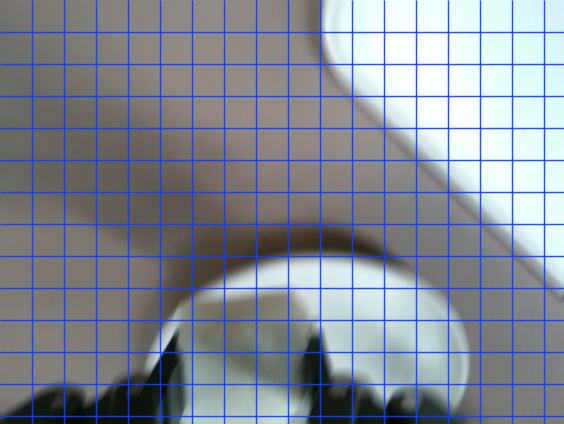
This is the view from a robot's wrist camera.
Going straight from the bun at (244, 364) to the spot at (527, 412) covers 11 in.
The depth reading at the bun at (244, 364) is 5 in.
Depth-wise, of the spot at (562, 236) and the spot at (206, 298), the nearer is the spot at (206, 298).
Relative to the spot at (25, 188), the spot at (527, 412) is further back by 4 in.
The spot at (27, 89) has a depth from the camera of 7 in.
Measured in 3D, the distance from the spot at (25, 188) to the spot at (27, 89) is 2 in.
